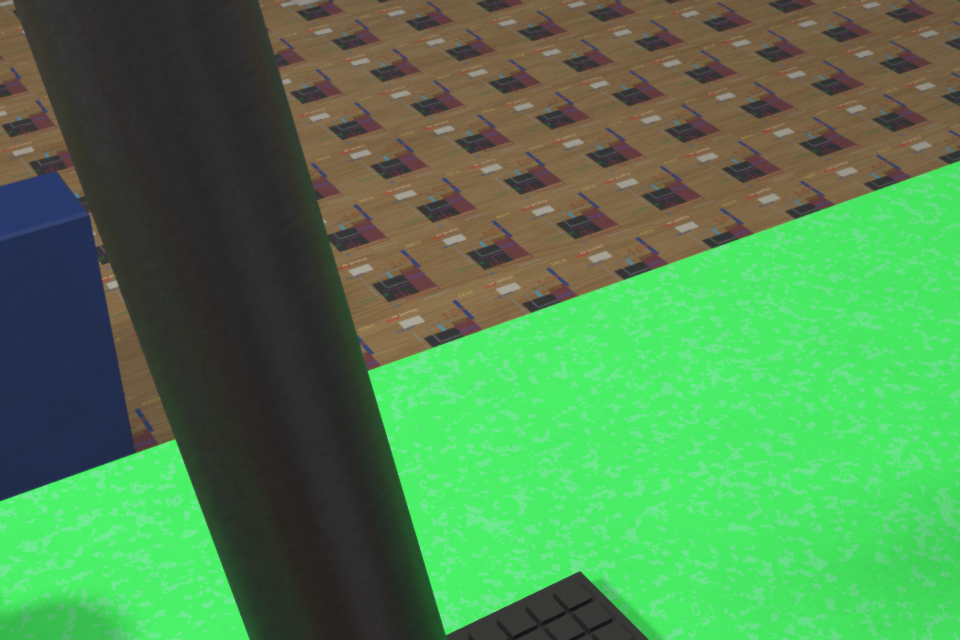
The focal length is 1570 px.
depth to the surface at column 298, row 415	0.42 metres
the surface at column 411, row 27 depth beyond the surface at column 470, row 292	0.84 metres
the surface at column 738, row 142 z distance from camera	2.88 metres
the surface at column 298, row 415 ↔ the surface at column 411, row 27 distance	2.98 metres
